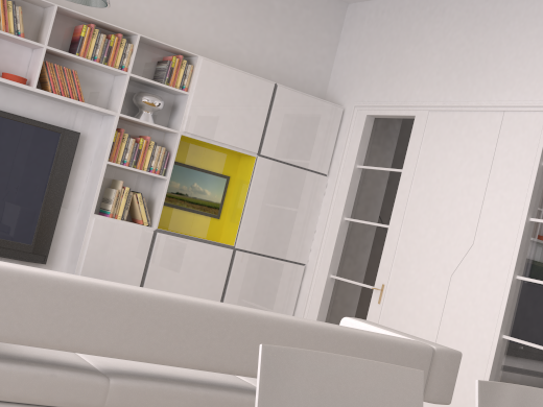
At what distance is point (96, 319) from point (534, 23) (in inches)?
171

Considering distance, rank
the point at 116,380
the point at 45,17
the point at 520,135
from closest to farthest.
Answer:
the point at 116,380 < the point at 520,135 < the point at 45,17

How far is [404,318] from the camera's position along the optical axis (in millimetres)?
7013

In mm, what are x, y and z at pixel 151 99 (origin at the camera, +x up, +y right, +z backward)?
(834, -952, -7551)

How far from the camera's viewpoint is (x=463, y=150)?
6.88 meters

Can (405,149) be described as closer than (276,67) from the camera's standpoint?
No

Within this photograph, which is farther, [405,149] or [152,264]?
[405,149]

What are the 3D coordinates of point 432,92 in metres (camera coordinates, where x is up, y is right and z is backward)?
(0.89, 1.30, -7.36)

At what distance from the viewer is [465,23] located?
720 centimetres

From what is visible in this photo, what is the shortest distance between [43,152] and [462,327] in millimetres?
3467

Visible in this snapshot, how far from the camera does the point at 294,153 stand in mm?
8189

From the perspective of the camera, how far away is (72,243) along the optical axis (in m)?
7.56

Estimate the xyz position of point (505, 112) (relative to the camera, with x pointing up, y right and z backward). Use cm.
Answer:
(66, 169, -657)

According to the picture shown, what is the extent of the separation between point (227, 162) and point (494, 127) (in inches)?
101

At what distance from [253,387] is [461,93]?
3.81 metres

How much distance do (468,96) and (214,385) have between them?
3.94m

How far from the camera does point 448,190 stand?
692 cm

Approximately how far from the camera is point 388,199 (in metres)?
9.02

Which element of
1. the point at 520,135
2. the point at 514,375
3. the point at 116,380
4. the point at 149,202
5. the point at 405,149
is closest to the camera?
the point at 116,380

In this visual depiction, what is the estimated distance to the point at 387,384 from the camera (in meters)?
2.23

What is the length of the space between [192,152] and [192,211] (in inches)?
19.9

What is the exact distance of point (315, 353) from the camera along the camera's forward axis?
2.16m
